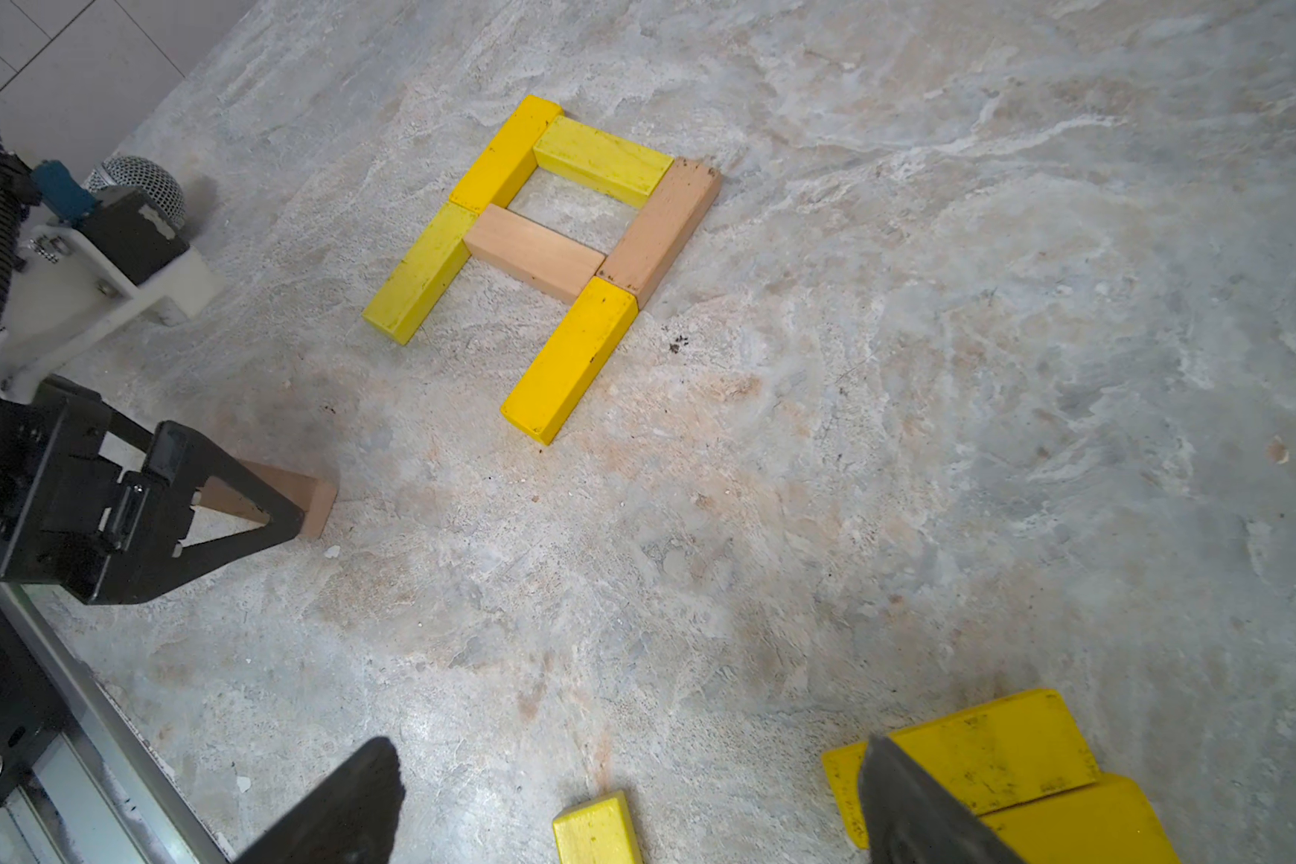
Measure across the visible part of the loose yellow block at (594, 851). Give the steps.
Real size ≈ 3.3 cm
Edge pixels: (560, 861), (636, 841)
Size in the image = √((636 − 560)² + (861 − 841)²) = 79 px
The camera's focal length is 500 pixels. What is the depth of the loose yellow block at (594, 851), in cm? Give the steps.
Depth = focal length × real size / size in the image = 500 × 3.3 / 79 = 20.9 cm
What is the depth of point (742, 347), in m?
0.272
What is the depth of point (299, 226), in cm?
36.6
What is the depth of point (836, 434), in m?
0.248
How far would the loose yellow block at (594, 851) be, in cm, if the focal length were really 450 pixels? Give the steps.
Depth = focal length × real size / size in the image = 450 × 3.3 / 79 = 18.8 cm
